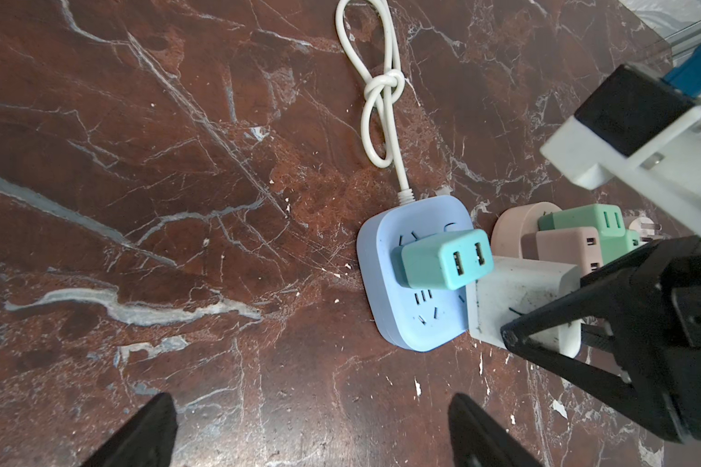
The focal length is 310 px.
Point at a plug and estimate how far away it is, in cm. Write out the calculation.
Location: (446, 260)
Edge pixels: (404, 269), (490, 252)
Size in pixels = √((490 − 404)² + (269 − 252)²) = 88 px
True size ≈ 5.1 cm
Depth = focal length × true size ÷ size in pixels = 310 × 5.1 ÷ 88 = 18.0 cm
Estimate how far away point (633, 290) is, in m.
0.137
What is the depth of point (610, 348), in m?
0.181
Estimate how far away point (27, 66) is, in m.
0.165
